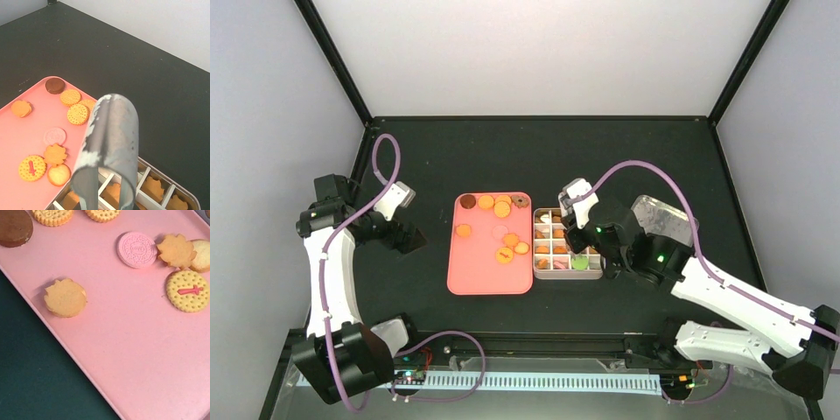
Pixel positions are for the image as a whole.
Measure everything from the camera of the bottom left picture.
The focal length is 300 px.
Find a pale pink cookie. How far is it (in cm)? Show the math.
Position in the image: (137, 249)
Edges: (116, 250), (156, 250)
Size in the image = 156 − 116 = 40 px
Actual size ≈ 4.4 cm
Distance from the camera = focal length × actual size ÷ size in the image = 300 × 4.4 ÷ 40 = 33.0 cm
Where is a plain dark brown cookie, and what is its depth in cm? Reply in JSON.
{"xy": [10, 225], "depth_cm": 30.4}
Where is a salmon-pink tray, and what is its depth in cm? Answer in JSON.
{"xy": [167, 373], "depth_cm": 29.5}
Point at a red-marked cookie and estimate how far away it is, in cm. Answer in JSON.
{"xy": [186, 290], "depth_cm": 31.8}
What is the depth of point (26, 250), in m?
0.32
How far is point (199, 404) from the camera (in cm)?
29.0
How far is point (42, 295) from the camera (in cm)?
30.2
